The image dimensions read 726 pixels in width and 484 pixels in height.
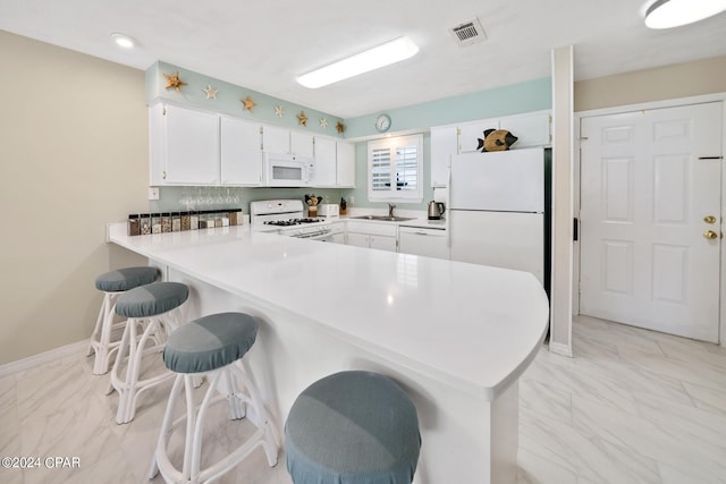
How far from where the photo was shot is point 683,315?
2.86 meters

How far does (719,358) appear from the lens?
2475 mm

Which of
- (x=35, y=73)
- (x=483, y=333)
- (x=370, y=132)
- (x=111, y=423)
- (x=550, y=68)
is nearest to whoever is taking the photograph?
(x=483, y=333)

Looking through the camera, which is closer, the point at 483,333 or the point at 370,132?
the point at 483,333

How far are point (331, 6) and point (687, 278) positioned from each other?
367 cm

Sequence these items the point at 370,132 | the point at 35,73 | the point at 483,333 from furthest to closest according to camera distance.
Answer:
the point at 370,132 > the point at 35,73 > the point at 483,333

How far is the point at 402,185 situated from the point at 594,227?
88.0 inches

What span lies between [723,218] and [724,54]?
1.33 m

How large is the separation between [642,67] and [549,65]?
0.88m

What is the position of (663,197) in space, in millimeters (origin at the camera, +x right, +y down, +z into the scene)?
(2754, -406, 2912)

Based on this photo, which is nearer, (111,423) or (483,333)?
(483,333)

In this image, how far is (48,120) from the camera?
2.42m

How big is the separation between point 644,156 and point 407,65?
2.37 meters

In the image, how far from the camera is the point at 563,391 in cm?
210

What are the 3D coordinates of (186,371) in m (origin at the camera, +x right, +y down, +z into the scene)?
(-0.69, 0.51, 1.25)

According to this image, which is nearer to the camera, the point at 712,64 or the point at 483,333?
the point at 483,333

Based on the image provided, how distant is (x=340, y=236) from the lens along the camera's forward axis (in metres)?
4.23

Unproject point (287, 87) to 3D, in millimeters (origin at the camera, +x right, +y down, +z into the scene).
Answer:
(-783, -1601, 3293)

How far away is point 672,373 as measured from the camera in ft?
7.49

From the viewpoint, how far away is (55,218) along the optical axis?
2.49 m

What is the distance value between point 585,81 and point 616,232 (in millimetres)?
1536

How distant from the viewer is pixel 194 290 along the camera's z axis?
2.15 meters

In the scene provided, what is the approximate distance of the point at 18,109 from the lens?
2.30m
